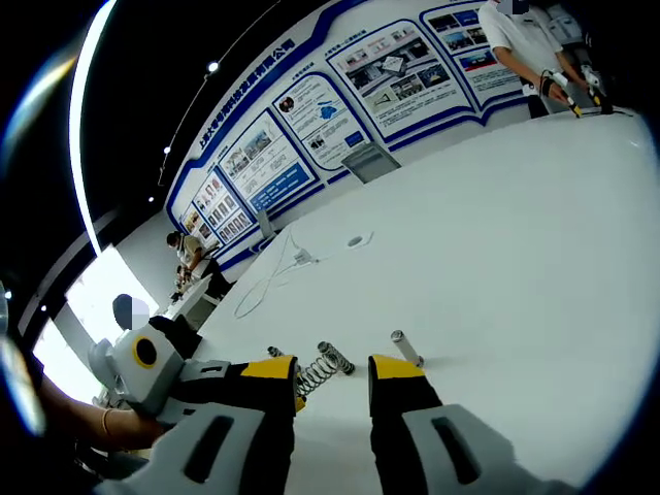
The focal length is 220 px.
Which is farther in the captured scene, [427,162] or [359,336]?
[427,162]

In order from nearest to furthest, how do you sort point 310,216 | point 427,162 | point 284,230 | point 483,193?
point 483,193, point 427,162, point 310,216, point 284,230

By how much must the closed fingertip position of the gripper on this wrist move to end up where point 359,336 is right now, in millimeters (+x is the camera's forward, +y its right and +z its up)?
(152, 30, -48)

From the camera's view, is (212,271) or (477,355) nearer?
(477,355)

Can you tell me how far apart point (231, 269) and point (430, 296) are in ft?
14.855

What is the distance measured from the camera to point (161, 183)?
126.15 inches

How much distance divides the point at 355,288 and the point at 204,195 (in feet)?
11.997

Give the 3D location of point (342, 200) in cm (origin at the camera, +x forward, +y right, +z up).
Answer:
(103.7, 4.3, 26.7)

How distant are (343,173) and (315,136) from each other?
0.519 m

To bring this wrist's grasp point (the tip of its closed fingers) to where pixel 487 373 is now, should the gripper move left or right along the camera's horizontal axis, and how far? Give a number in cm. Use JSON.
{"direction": "right", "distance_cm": 13.2}

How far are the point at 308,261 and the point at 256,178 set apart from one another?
244.8cm

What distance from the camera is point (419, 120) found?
5.333ft

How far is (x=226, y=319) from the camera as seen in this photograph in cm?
65.1

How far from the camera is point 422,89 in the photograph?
1416 millimetres

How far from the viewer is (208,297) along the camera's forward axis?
6.667 feet

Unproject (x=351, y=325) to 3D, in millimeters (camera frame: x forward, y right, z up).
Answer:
(307, 25, -103)

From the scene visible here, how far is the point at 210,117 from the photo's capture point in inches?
84.83

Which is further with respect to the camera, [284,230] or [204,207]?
[204,207]

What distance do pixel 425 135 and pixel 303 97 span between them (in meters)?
1.278

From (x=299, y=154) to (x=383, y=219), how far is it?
6.675ft

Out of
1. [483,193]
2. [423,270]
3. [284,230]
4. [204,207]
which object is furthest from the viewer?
[204,207]

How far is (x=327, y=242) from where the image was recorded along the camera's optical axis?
2.170ft

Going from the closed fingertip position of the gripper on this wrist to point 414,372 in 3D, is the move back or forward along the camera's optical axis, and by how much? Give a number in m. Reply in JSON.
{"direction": "back", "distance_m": 0.047}

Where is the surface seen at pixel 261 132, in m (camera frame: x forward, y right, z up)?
(2.162, -0.856, 1.448)

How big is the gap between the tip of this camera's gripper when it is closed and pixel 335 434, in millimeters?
132

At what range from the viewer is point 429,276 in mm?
288

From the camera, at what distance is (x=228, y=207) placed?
3.086m
